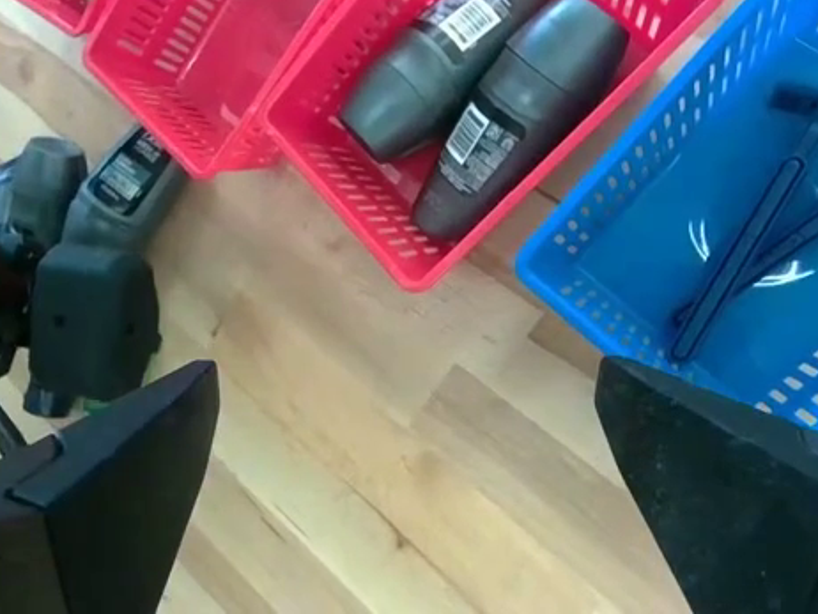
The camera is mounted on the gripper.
Operator: how much do i slide the jaws over and up or down so they're lined up on the dark grey bottle at 544,84
Report lengths in mm.
Robot: Right 58 mm, then up 54 mm.
Operator: The blue basket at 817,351 is on the left or the right of the end effector?
Robot: Right.
Operator: Tell me how much farther the gripper must advance to line up with the dark grey bottle at 544,84. Report lengths in mm.
Robot: Around 141 mm.
Operator: With 40 mm more along my pointing direction, would I still be short of the blue basket? (yes/no)
Robot: Yes.
